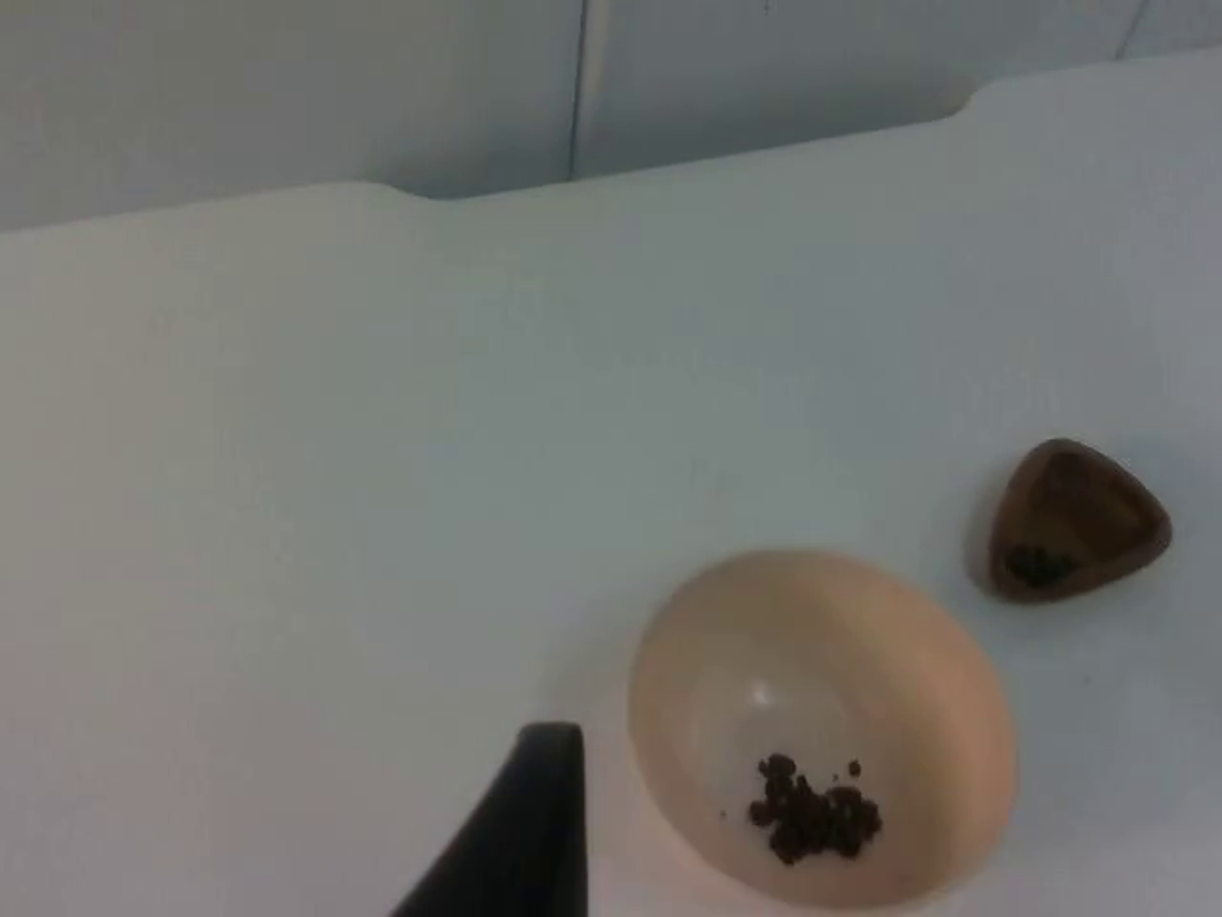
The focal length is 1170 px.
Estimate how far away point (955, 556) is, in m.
0.558
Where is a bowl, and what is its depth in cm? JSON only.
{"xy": [821, 723], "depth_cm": 49.5}
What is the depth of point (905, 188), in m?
0.716
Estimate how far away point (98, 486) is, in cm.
53.0
